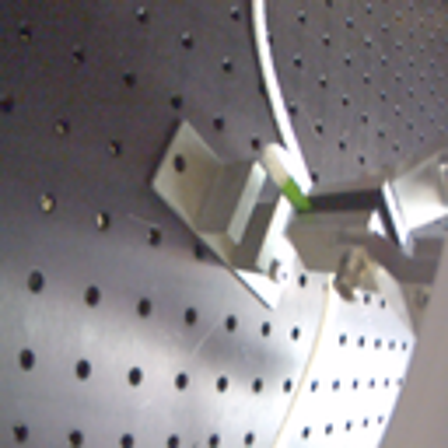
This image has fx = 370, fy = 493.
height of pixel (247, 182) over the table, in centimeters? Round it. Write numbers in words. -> Three centimetres
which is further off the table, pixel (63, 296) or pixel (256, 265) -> Pixel (256, 265)
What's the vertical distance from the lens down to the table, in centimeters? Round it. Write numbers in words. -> Fifteen centimetres
